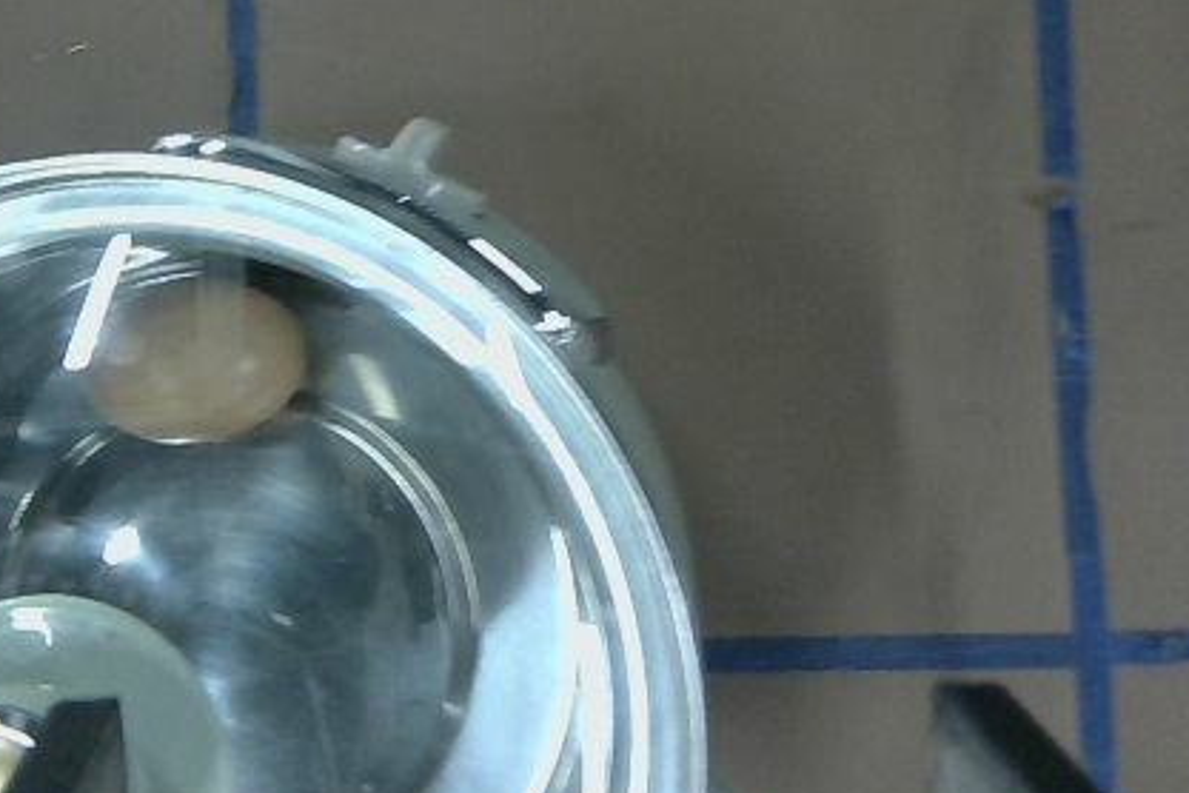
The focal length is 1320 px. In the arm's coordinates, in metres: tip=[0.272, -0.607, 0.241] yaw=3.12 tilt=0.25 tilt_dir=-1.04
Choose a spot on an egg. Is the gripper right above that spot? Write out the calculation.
Egg: pixel (201, 355)
Spot straight below the gripper: (557, 580)
Offset right in the picture ≈ -0.091 m
Offset up in the picture ≈ 0.051 m
Picture right, in the arm's axes = (cos(yaw), sin(yaw)) = (cos(3.12), sin(3.12)) = (-1.000, 0.022)
Picture up, in the arm's axes = (-sin(yaw), cos(yaw)) = (-0.022, -1.000)
Move = offset right × picture right + offset up × picture up = -0.091 × (-1.000, 0.022) + 0.051 × (-0.022, -1.000) = (0.090, -0.053) m
Target = tip + move = (0.272, -0.607) + (0.090, -0.053) = (0.362, -0.660) m
Length of the move = √(0.090² + (-0.053)²) = 0.104 m
Lined up (within 0.02 m)? 0.104 ≥ 0.02, so no
